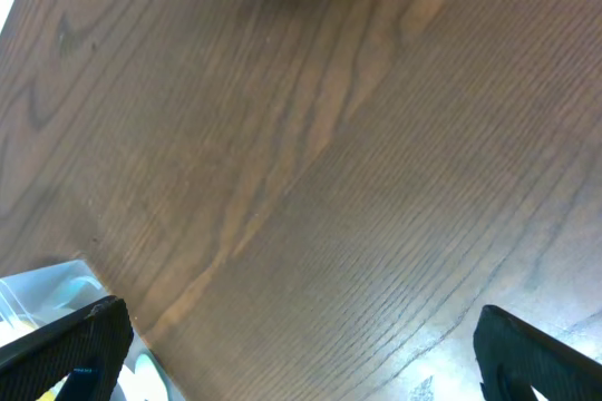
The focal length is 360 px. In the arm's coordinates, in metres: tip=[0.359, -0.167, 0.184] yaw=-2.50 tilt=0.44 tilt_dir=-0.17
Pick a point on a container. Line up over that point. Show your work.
Container: pixel (11, 301)
Going straight down, the gripper lands at: (377, 217)
Offset right in the image ≈ -0.275 m
Offset up in the image ≈ -0.071 m
Image right, in the arm's axes = (cos(yaw), sin(yaw)) = (cos(-2.50), sin(-2.50)) = (-0.801, -0.598)
Image up, in the arm's axes = (-sin(yaw), cos(yaw)) = (0.598, -0.801)
Move = offset right × image right + offset up × image up = -0.275 × (-0.801, -0.598) + (-0.071) × (0.598, -0.801) = (0.178, 0.221) m
Goal = tip + move = (0.359, -0.167) + (0.178, 0.221) = (0.537, 0.054) m
Distance to move = √(0.178² + 0.221²) = 0.284 m
Lined up before moving (within 0.02 m)? 0.284 ≥ 0.02, so no
